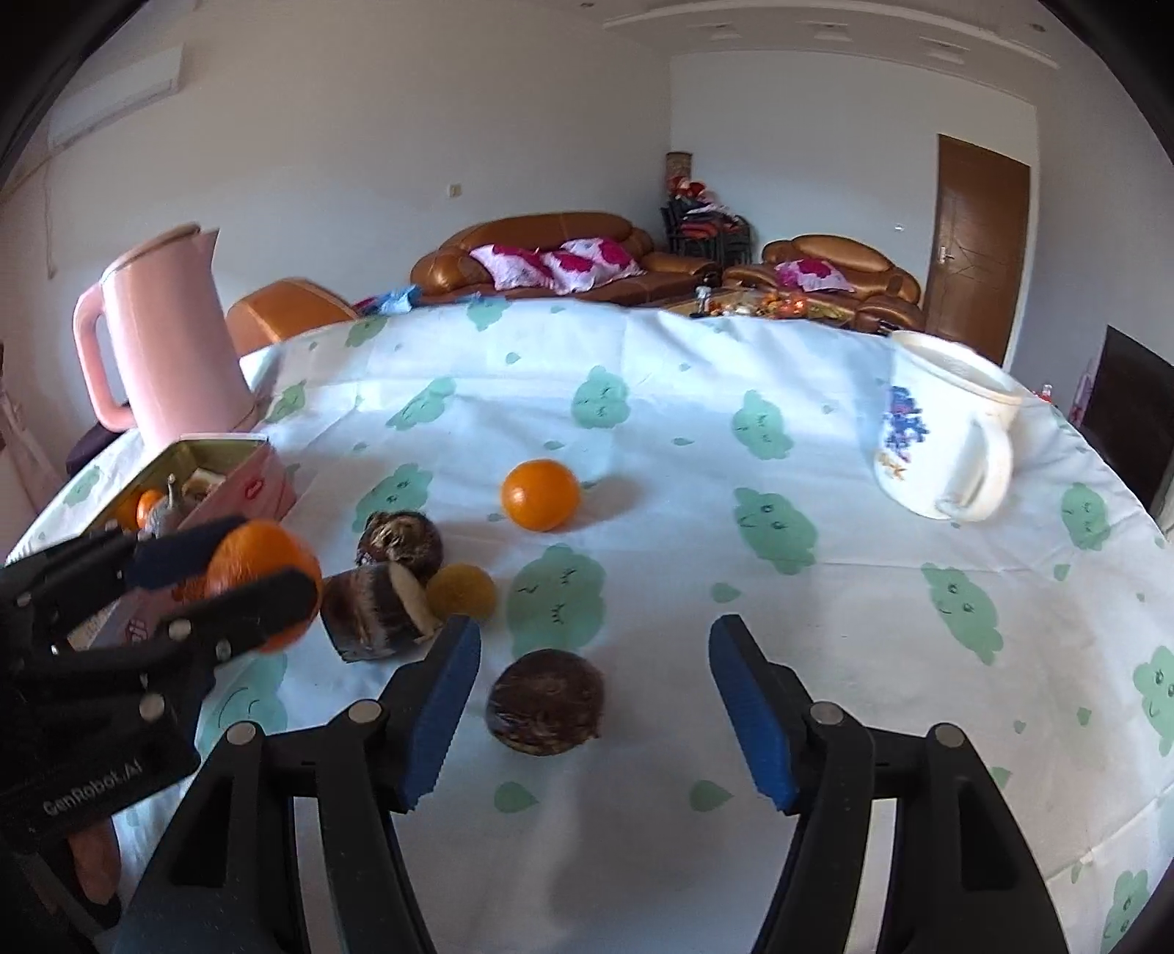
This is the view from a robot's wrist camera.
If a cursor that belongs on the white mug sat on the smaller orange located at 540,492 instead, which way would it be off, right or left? left
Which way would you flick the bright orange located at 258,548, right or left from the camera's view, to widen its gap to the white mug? left
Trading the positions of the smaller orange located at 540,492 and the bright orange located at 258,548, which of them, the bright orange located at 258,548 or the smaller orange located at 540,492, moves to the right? the bright orange
